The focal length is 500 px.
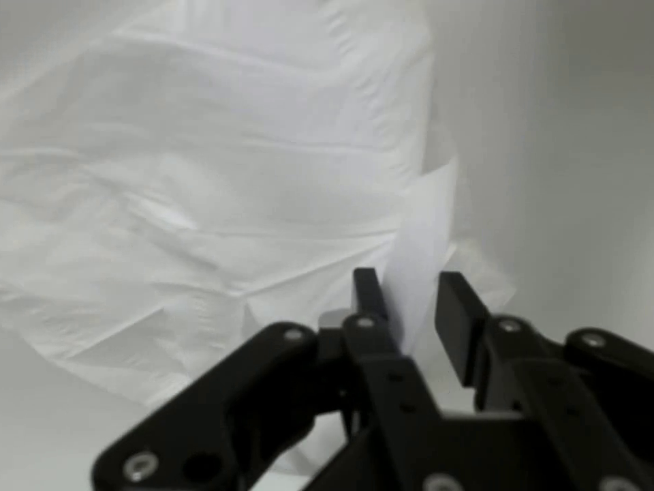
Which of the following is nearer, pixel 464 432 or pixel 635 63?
pixel 464 432

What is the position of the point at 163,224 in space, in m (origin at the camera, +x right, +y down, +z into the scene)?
(-0.066, -0.009, 0.200)

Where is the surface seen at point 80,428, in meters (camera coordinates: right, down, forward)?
(-0.141, 0.105, 0.284)

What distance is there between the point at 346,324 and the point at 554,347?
0.053m

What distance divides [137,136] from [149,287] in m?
0.076

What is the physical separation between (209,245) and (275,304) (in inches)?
1.86

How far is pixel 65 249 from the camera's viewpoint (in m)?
0.198

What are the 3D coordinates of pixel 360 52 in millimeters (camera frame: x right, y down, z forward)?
(12, -66, 172)

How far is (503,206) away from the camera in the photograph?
242 mm

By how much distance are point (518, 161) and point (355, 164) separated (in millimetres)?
78

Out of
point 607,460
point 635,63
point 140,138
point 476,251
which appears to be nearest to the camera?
point 607,460

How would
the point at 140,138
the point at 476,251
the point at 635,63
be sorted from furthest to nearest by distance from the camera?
the point at 476,251
the point at 635,63
the point at 140,138

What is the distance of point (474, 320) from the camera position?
0.135 meters

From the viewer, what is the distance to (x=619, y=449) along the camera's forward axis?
7.7 centimetres

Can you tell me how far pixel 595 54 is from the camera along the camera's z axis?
19.7 cm

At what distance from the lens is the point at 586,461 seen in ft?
0.245

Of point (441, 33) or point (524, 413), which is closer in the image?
point (524, 413)

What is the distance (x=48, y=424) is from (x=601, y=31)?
324 mm

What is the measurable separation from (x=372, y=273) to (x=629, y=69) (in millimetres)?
142

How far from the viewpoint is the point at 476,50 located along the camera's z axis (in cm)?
18.3

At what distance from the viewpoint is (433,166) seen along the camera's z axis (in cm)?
21.1

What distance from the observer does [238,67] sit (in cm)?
16.6

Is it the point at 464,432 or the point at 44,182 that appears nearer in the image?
the point at 464,432
